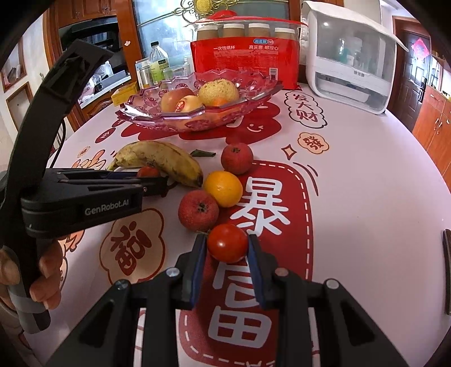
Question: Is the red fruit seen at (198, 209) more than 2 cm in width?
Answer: yes

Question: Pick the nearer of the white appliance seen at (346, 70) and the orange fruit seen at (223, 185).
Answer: the orange fruit

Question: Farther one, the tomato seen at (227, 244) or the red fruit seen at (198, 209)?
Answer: the red fruit

